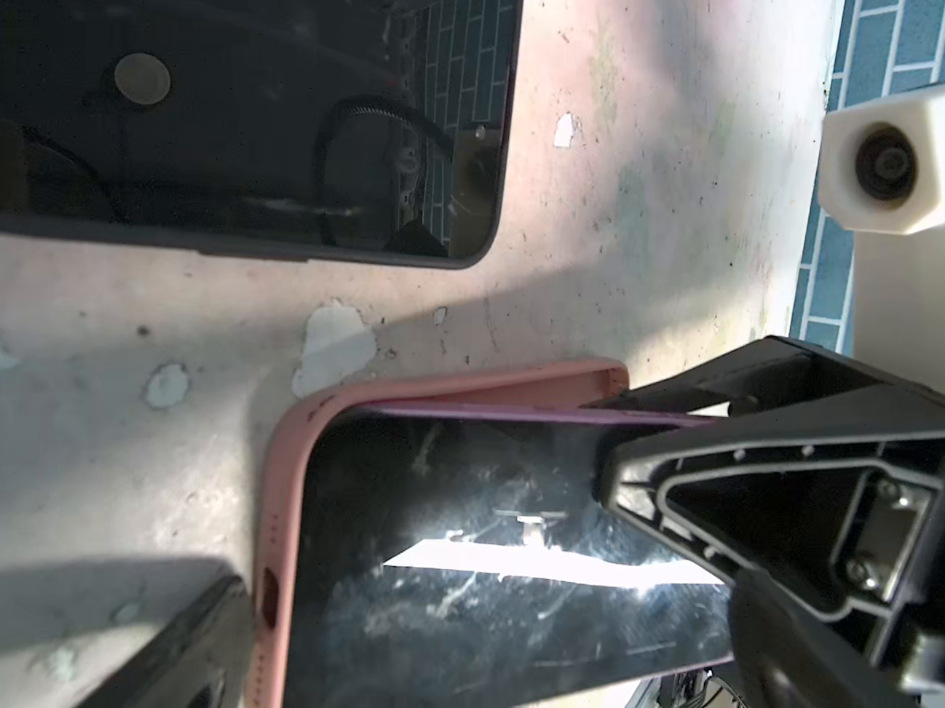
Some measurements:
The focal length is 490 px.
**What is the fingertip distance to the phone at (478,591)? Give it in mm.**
My estimate: 21 millimetres.

